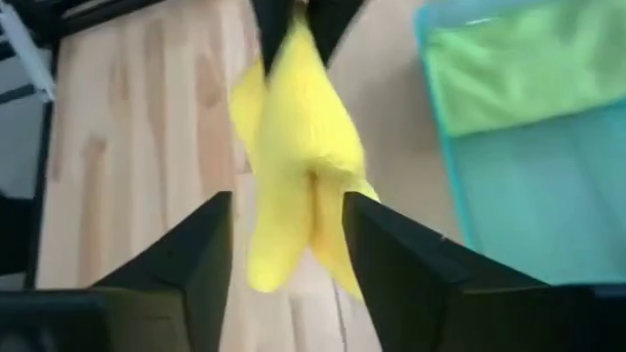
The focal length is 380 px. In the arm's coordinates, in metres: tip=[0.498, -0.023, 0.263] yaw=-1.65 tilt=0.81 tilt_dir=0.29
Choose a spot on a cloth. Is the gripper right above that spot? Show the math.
Cloth: pixel (292, 123)
Where the gripper would land: (319, 224)
Offset right in the picture: about -0.004 m
Offset up in the picture: about 0.032 m
Picture right, in the arm's axes = (cos(yaw), sin(yaw)) = (cos(-1.65), sin(-1.65)) = (-0.079, -0.997)
Picture up, in the arm's axes = (-sin(yaw), cos(yaw)) = (0.997, -0.079)
Move = offset right * picture right + offset up * picture up = -0.004 * (-0.079, -0.997) + 0.032 * (0.997, -0.079) = (0.032, 0.001) m
Target = tip + move = (0.498, -0.023) + (0.032, 0.001) = (0.530, -0.022) m
Distance to move = sqrt(0.032^2 + 0.001^2) = 0.032 m
Lined up (within 0.02 m)? 0.032 >= 0.02, so no
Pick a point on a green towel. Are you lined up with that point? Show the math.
Green towel: pixel (528, 66)
Where the gripper would land: (319, 224)
Offset right in the picture: about 0.142 m
Offset up in the picture: about 0.152 m
Picture right, in the arm's axes = (cos(yaw), sin(yaw)) = (cos(-1.65), sin(-1.65)) = (-0.079, -0.997)
Picture up, in the arm's axes = (-sin(yaw), cos(yaw)) = (0.997, -0.079)
Move = offset right * picture right + offset up * picture up = 0.142 * (-0.079, -0.997) + 0.152 * (0.997, -0.079) = (0.140, -0.154) m
Target = tip + move = (0.498, -0.023) + (0.140, -0.154) = (0.638, -0.177) m
Distance to move = sqrt(0.140^2 + (-0.154)^2) = 0.208 m
Lined up (within 0.02 m)? 0.208 >= 0.02, so no
